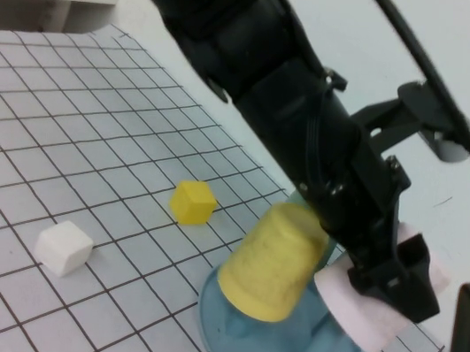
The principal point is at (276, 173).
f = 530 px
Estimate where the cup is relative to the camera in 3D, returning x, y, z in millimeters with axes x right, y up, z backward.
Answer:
(55, -94, -358)
